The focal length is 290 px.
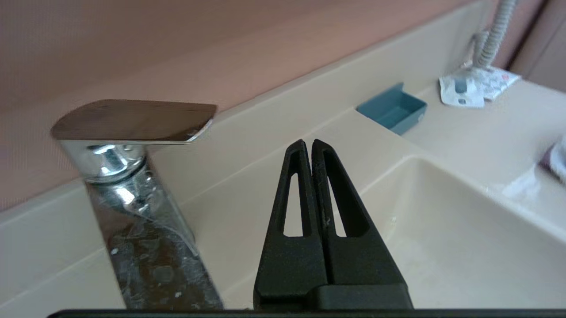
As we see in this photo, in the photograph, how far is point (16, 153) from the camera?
23.3 cm

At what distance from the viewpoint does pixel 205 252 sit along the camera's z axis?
296mm

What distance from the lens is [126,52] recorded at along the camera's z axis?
0.794 feet

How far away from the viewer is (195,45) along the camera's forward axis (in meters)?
0.273

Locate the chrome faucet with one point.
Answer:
(132,146)

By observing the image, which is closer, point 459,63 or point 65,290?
point 65,290

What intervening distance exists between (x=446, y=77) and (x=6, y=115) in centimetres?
63.5

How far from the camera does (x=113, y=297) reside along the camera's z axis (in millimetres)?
274

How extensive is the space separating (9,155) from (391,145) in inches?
15.23

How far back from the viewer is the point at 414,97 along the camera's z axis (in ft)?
1.538

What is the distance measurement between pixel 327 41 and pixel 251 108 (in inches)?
5.30

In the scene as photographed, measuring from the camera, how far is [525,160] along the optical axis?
399 mm

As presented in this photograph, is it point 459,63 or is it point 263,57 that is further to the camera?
point 459,63

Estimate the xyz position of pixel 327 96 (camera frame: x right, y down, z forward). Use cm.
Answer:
(6.0, -9.1, 39.4)

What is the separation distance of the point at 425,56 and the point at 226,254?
44.9 centimetres

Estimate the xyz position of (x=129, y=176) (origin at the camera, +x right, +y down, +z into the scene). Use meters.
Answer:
(-0.102, 0.009, 0.190)

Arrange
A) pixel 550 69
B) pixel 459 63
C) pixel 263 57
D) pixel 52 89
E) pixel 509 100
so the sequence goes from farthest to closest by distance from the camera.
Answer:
pixel 550 69, pixel 459 63, pixel 509 100, pixel 263 57, pixel 52 89

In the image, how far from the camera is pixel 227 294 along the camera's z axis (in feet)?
0.870
